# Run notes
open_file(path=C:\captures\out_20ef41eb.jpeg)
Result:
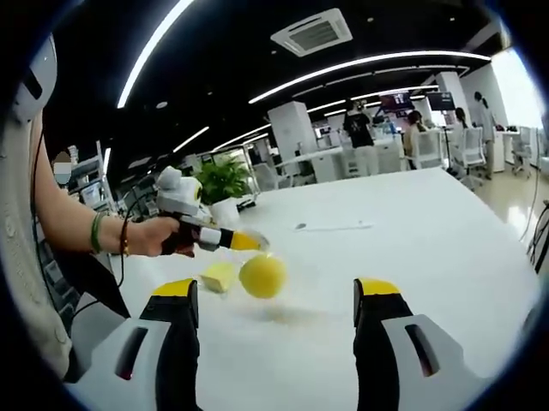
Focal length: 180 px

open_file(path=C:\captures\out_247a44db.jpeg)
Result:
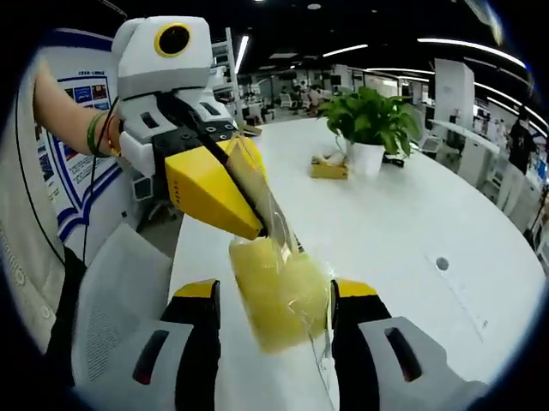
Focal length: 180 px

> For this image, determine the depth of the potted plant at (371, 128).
I'd say 1.6 ft.
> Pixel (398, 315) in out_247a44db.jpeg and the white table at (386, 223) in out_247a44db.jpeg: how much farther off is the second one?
Approximately 0.6 ft.
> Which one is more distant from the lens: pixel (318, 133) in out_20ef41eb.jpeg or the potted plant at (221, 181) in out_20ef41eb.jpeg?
The more distant is pixel (318, 133) in out_20ef41eb.jpeg.
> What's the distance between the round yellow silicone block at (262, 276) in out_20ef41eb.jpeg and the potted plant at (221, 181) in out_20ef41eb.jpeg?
The distance is about 2.2 ft.
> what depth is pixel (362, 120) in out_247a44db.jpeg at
Depth: 1.5 ft.
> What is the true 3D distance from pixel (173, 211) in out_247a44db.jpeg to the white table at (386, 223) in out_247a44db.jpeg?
6.8 ft or so.
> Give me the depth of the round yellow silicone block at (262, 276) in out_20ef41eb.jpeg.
Around 0.9 ft.
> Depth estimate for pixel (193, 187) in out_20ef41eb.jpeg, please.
About 0.9 ft from the camera.
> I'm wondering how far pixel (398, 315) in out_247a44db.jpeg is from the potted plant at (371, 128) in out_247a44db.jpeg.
Best guess: 1.7 ft.
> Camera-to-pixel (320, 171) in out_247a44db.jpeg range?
Looks like 2.0 ft.
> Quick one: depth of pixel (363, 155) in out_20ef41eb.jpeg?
It's roughly 8.3 ft from the lens.
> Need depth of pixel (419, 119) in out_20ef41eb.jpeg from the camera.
Pixel (419, 119) in out_20ef41eb.jpeg sits about 5.5 ft away.
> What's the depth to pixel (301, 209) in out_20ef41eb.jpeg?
I'd say 2.7 ft.
